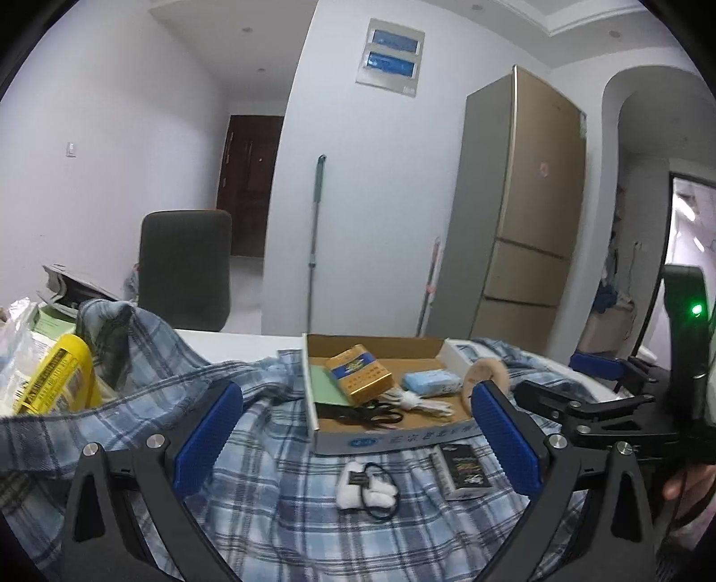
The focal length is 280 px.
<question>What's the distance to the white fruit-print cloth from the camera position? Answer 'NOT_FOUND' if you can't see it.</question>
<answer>NOT_FOUND</answer>
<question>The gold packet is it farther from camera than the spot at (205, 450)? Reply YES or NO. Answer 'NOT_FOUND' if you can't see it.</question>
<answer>YES</answer>
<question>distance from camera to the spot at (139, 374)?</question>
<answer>18.4 centimetres</answer>
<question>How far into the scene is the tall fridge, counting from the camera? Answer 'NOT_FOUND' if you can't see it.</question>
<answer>95.3 centimetres</answer>
